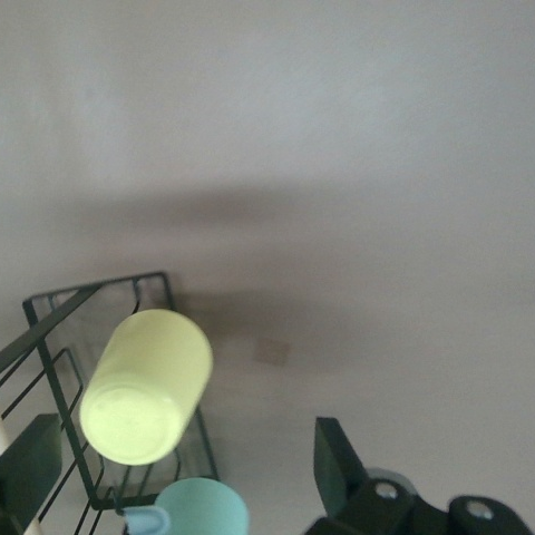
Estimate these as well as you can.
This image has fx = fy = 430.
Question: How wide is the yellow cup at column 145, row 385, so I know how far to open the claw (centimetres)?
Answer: approximately 6.2 cm

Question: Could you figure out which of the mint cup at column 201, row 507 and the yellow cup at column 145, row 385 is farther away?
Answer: the mint cup

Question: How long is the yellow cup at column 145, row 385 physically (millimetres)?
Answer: approximately 97 mm

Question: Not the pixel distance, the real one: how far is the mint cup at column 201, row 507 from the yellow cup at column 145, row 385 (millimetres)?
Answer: approximately 175 mm

